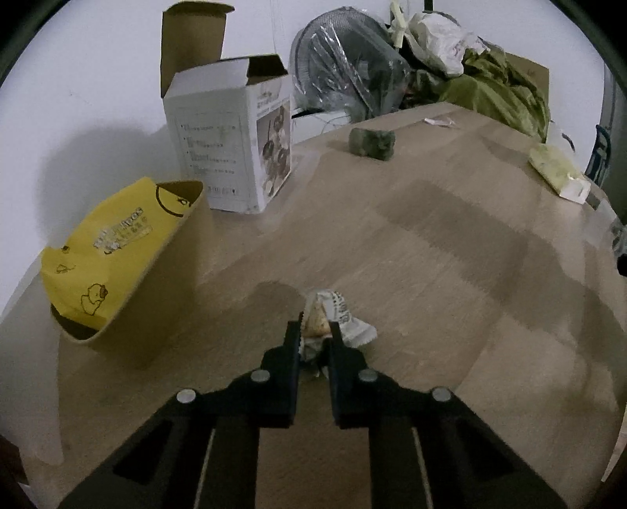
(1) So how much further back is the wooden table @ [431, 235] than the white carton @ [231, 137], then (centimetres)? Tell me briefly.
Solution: by 2.6cm
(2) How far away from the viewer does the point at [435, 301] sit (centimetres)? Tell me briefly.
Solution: 15.1cm, roughly.
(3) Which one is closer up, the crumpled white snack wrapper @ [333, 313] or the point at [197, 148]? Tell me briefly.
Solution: Should be the crumpled white snack wrapper @ [333, 313].
